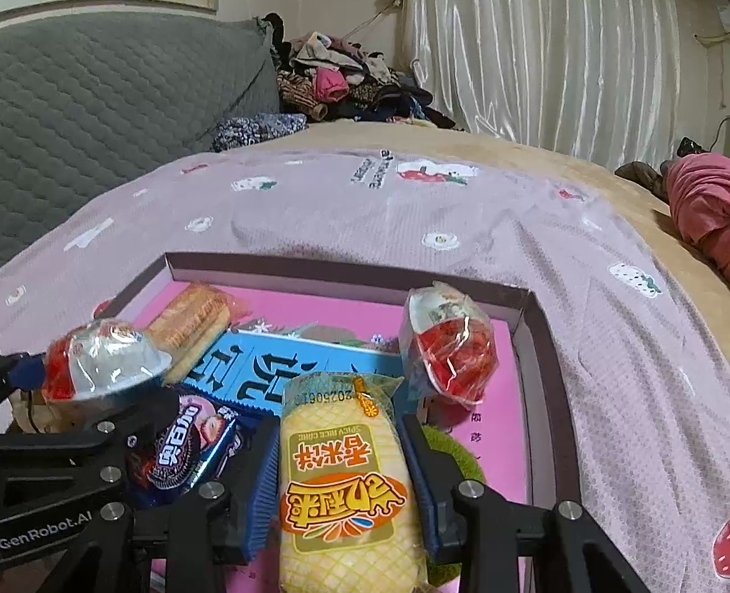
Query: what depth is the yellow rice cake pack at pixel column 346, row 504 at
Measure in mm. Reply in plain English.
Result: The depth of the yellow rice cake pack at pixel column 346, row 504 is 80 mm.
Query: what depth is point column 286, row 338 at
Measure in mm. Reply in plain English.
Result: The depth of point column 286, row 338 is 221 mm.
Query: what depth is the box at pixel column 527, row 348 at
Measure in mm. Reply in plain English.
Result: The depth of the box at pixel column 527, row 348 is 205 mm.
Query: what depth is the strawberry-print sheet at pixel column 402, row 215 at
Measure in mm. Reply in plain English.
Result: The depth of the strawberry-print sheet at pixel column 402, row 215 is 375 mm.
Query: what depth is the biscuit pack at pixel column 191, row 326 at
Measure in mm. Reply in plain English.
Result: The depth of the biscuit pack at pixel column 191, row 326 is 196 mm.
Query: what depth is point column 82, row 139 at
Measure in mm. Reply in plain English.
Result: The depth of point column 82, row 139 is 515 mm.
